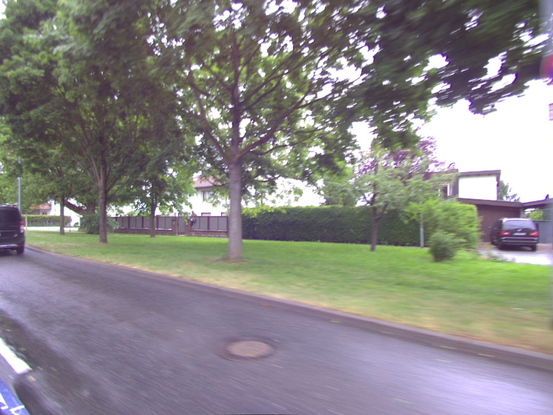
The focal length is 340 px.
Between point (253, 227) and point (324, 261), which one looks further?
point (253, 227)

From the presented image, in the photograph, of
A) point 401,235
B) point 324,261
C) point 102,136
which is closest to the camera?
point 324,261

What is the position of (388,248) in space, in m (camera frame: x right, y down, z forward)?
(5.69, 2.04, 17.84)

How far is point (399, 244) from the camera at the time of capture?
71.6ft

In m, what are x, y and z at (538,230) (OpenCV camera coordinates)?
(13.62, 1.15, 18.54)

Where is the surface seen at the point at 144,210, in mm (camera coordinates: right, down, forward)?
(-11157, 197, 28771)

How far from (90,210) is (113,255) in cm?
2633

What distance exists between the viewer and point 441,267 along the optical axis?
998cm

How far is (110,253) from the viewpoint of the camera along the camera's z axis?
1172 cm

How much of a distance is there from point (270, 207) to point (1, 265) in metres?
15.6

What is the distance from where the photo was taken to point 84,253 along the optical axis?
11503 mm

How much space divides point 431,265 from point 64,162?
2270 centimetres

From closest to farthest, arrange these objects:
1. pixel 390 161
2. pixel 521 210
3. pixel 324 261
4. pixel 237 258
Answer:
1. pixel 237 258
2. pixel 324 261
3. pixel 390 161
4. pixel 521 210

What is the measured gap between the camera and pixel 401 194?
629 inches

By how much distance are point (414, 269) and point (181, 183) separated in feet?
63.1

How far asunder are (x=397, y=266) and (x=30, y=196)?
37.4 meters

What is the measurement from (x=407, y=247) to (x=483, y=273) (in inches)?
381

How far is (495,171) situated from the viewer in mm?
31656

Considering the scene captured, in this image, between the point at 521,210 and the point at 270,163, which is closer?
the point at 270,163

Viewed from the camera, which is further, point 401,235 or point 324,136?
point 401,235

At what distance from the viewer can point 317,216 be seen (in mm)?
24696

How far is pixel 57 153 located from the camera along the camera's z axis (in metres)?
21.3

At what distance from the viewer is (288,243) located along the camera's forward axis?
2094 centimetres
